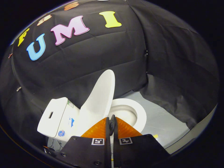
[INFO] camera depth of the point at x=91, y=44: 641 mm.
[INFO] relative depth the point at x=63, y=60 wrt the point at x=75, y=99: -342 mm.
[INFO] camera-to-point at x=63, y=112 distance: 387 mm.
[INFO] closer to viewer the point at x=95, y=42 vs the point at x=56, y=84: The point at x=95, y=42.
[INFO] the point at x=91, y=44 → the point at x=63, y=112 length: 729 mm.
